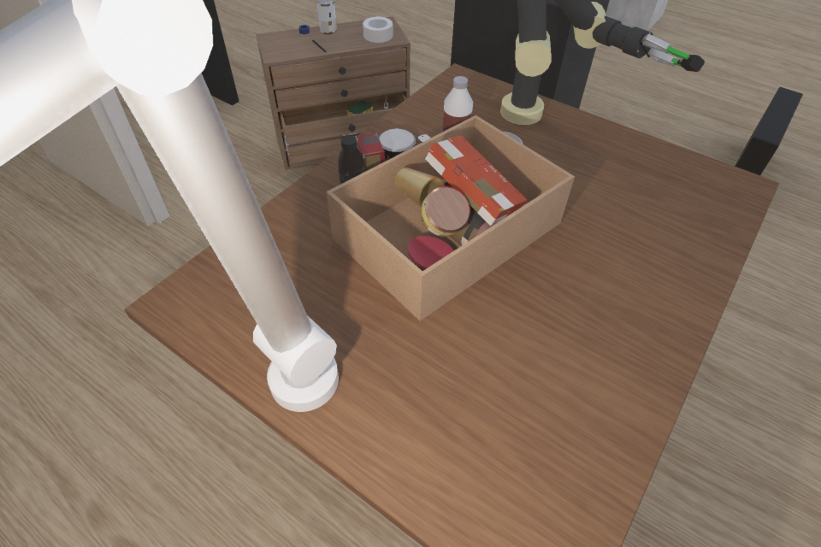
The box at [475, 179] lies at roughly 976 millimeters from the camera.
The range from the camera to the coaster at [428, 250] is 1004 millimeters.
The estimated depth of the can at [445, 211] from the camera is 956 millimeters.
